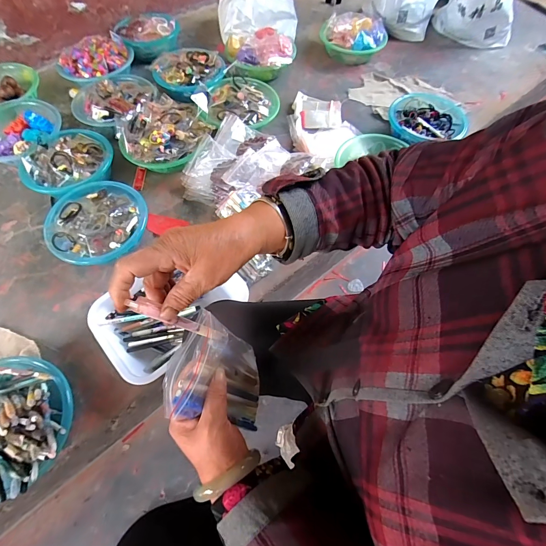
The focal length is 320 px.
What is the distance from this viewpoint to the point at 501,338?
0.176 m

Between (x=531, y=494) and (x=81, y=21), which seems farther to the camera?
(x=81, y=21)

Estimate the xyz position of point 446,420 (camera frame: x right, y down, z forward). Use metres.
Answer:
(0.114, 0.096, 0.208)

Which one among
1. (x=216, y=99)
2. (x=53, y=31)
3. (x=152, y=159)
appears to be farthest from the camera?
(x=53, y=31)

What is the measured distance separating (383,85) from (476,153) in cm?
104.4

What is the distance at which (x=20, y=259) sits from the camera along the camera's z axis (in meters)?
0.770

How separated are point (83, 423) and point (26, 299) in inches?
12.76

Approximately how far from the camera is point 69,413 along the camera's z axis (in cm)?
56.7

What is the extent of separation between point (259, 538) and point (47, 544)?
0.683 meters

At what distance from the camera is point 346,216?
13.15 inches

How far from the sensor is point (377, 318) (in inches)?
12.16

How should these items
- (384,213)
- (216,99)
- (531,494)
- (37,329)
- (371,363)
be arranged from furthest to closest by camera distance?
(216,99) → (37,329) → (384,213) → (371,363) → (531,494)

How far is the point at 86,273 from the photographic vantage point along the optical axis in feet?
2.471

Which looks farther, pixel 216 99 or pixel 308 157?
pixel 216 99

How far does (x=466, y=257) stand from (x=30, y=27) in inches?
58.71

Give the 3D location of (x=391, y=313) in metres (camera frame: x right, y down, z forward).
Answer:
(0.110, 0.038, 0.295)

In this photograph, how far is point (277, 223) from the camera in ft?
0.994

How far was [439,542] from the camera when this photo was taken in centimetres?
19.5

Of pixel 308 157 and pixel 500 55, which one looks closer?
pixel 308 157

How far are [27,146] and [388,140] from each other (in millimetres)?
1018

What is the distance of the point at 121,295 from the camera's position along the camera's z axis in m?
0.260

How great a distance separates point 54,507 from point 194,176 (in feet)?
2.716

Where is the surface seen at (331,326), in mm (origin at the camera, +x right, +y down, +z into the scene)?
(81, 74, 437)
